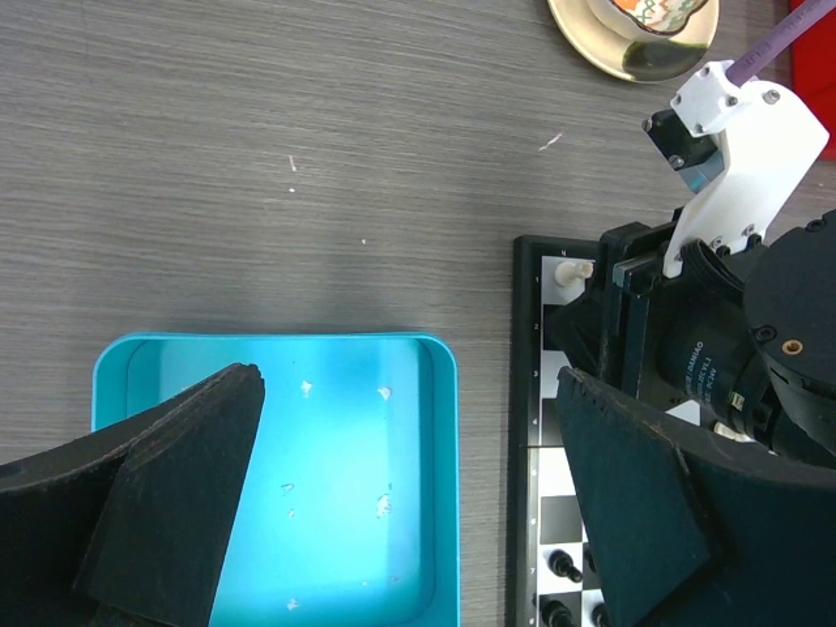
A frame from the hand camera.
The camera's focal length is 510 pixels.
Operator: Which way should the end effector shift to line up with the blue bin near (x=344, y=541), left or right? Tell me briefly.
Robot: Left, I think.
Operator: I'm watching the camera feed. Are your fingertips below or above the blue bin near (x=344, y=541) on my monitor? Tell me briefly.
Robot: In the camera image, the fingertips are above the blue bin near (x=344, y=541).
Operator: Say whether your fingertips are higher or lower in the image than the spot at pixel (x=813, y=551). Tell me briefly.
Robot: In the image, the fingertips appear higher than the spot at pixel (x=813, y=551).
